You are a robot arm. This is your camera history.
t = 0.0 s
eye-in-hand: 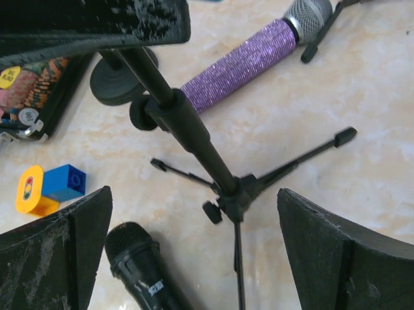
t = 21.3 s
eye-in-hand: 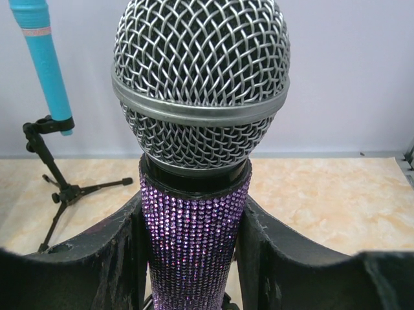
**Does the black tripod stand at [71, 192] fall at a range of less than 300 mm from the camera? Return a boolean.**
false

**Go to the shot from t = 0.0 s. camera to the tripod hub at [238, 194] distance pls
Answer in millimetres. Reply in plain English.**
The camera is separated from the tripod hub at [238, 194] by 238 mm.

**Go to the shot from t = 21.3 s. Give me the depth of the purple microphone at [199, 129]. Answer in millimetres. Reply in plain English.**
By my estimate, the purple microphone at [199, 129] is 76 mm from the camera.

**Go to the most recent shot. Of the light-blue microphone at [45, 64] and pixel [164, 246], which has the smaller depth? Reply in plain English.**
Of the light-blue microphone at [45, 64] and pixel [164, 246], the one in front from the camera's view is pixel [164, 246].

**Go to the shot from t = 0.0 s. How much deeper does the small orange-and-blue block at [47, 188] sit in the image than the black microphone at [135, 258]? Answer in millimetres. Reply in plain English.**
Relative to the black microphone at [135, 258], the small orange-and-blue block at [47, 188] is further back by 87 mm.

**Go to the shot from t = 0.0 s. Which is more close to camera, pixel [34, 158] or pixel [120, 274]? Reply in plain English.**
In the comparison between pixel [34, 158] and pixel [120, 274], the closer to the camera is pixel [120, 274].

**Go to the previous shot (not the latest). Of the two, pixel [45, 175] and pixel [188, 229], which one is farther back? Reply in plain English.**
Of the two, pixel [45, 175] and pixel [188, 229], the farther is pixel [45, 175].

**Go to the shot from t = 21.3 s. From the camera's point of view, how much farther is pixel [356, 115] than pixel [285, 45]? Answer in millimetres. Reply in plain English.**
From the viewpoint, pixel [356, 115] is farther than pixel [285, 45] by approximately 500 mm.

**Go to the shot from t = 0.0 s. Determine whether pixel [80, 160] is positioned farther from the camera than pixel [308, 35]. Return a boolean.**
true

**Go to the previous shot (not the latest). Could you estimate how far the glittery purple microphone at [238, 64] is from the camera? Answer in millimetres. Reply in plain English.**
Measured from the camera, the glittery purple microphone at [238, 64] is 322 mm away.

